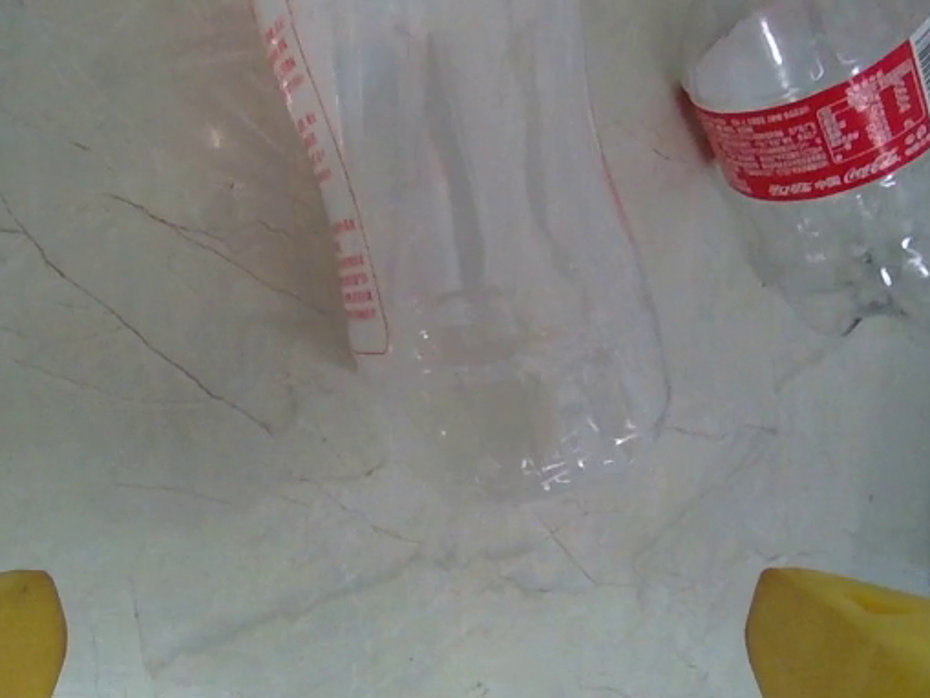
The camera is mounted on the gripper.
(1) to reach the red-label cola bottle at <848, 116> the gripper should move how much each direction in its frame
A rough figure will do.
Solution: 11 cm to the right / 4 cm up / 11 cm forward
